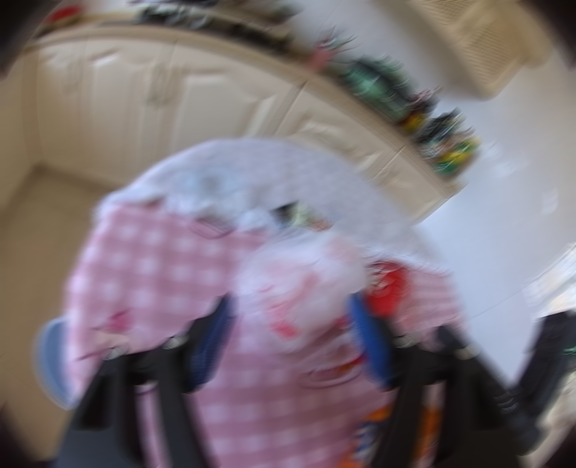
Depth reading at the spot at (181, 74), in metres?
about 0.453 metres
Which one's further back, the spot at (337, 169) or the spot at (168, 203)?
the spot at (337, 169)
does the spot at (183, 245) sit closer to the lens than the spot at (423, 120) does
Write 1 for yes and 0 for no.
1
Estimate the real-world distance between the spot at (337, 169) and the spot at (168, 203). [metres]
about 0.285 metres
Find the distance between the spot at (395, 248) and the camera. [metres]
about 0.314 metres
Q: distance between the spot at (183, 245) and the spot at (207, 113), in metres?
about 0.603 metres
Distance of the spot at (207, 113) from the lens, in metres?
about 0.572 metres
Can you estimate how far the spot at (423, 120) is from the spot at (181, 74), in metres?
about 1.021 metres
